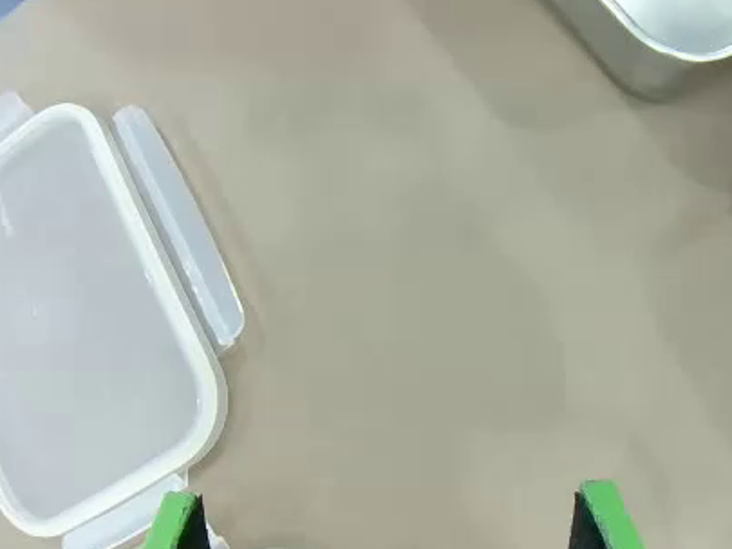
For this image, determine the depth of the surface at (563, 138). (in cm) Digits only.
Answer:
25.9
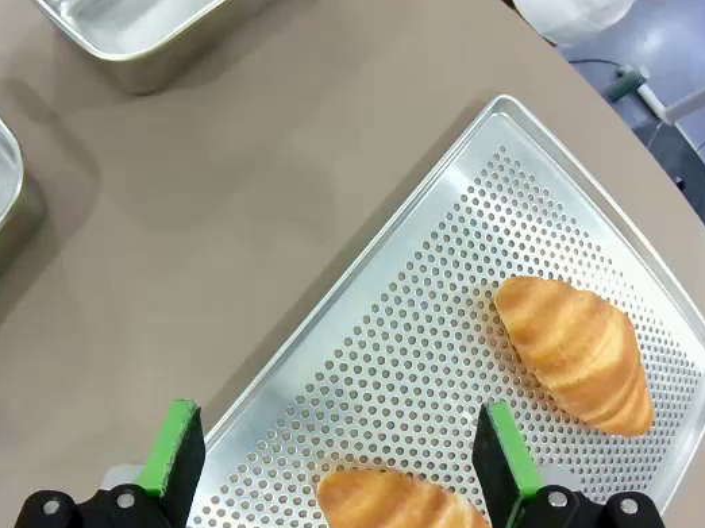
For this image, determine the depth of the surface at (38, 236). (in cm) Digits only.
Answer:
23.6
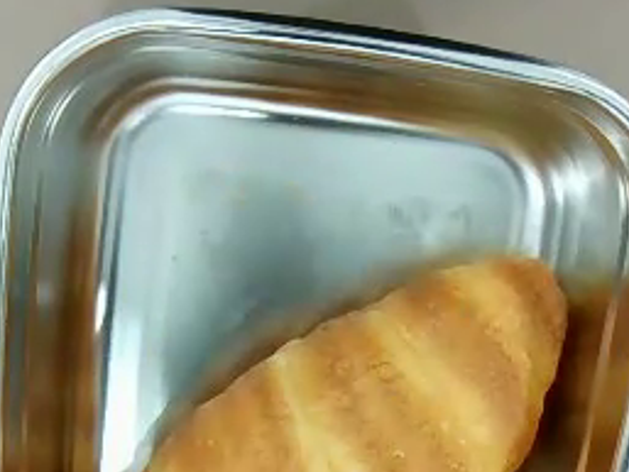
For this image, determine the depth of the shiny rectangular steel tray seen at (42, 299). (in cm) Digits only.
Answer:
17.8
